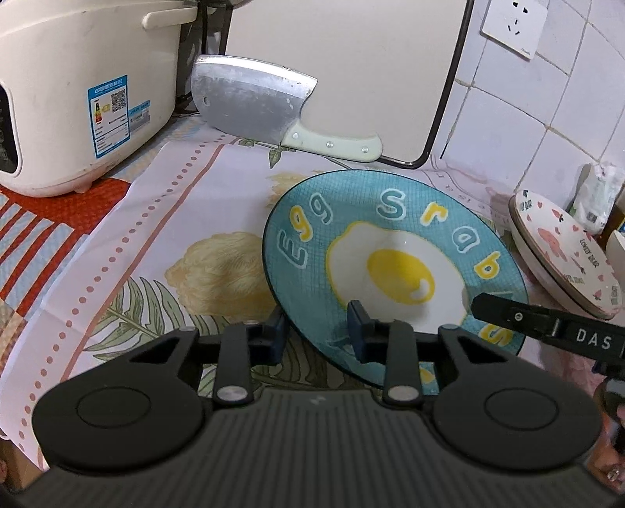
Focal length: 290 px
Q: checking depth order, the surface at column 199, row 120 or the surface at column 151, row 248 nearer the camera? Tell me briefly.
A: The surface at column 151, row 248 is closest.
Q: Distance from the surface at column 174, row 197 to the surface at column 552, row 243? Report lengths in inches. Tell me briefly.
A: About 17 inches, straight-line.
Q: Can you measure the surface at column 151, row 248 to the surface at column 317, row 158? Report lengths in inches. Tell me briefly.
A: Best guess: 8 inches.
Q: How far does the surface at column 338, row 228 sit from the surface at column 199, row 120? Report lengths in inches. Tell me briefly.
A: It comes to 10 inches.
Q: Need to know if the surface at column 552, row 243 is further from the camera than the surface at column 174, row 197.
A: yep
